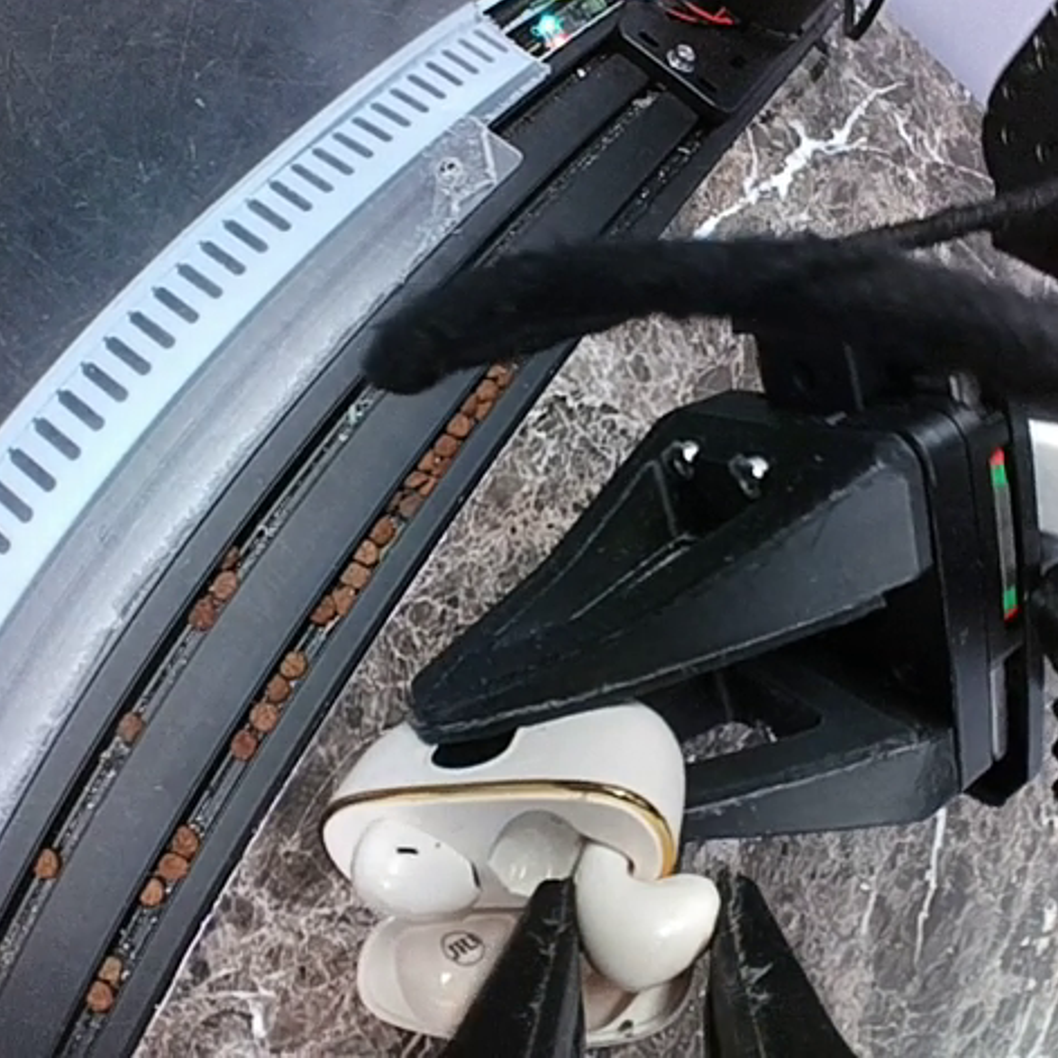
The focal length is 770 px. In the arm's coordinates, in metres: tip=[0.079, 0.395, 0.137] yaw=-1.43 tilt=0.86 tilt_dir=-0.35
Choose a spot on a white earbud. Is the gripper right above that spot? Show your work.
White earbud: pixel (645, 933)
Where the gripper would land: (644, 911)
Offset right in the image ≈ -0.005 m
Offset up in the image ≈ 0.000 m
Image right, in the arm's axes = (cos(yaw), sin(yaw)) = (cos(-1.43), sin(-1.43)) = (0.140, -0.990)
Image up, in the arm's axes = (-sin(yaw), cos(yaw)) = (0.990, 0.140)
Move = offset right · image right + offset up · image up = -0.005 · (0.140, -0.990) + 0.000 · (0.990, 0.140) = (-0.001, 0.005) m
New position = tip + move = (0.079, 0.395) + (-0.001, 0.005) = (0.078, 0.400) m
Length of the move = √((-0.001)² + 0.005²) = 0.005 m
Lined up (within 0.02 m)? 0.005 < 0.02, so yes
